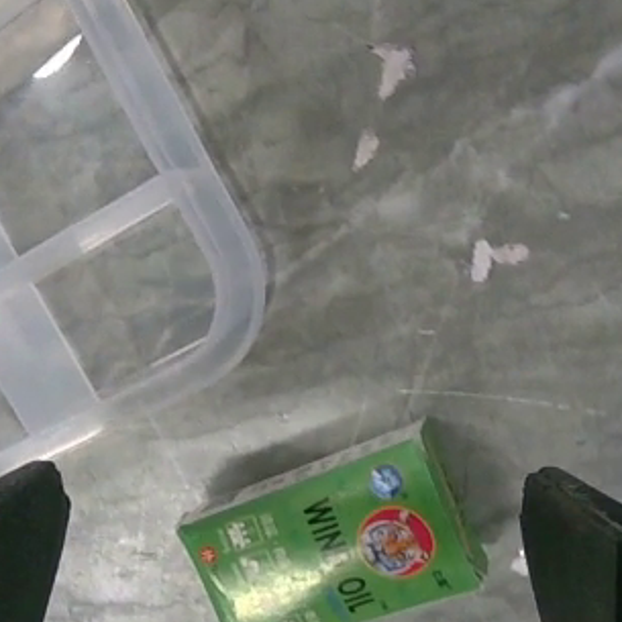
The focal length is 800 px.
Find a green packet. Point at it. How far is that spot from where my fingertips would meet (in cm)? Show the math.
Where the fingertips would meet: pixel (306, 472), depth ≈ 14.9 cm
Green packet: pixel (355, 539), depth ≈ 15.9 cm
Forward = object depth - fingertip depth = 15.9 - 14.9 = 1.0 cm
Right of the fingertips ≈ 1.0 cm
Down from the fingertips ≈ 1.4 cm
Straight-line distance = √(forward² + right² + down²) = √(1.0² + 1.0² + 1.4²) = 2.0 cm
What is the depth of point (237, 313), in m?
0.154
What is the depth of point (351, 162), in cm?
16.0
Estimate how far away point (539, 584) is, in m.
0.137
